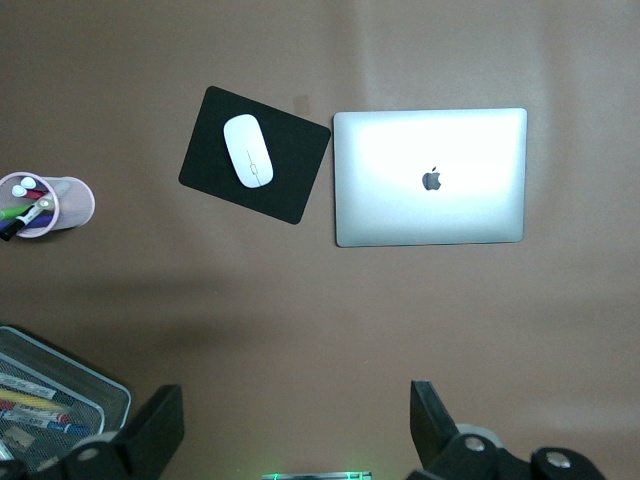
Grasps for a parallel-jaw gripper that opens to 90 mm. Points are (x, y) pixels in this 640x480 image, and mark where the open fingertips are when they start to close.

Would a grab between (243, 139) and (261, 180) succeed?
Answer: No

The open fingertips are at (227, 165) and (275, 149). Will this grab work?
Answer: Yes

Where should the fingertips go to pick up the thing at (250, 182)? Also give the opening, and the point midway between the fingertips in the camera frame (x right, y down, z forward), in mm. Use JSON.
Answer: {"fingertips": [[227, 159], [272, 144]], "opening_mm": 76, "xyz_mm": [-115, -145, 609]}

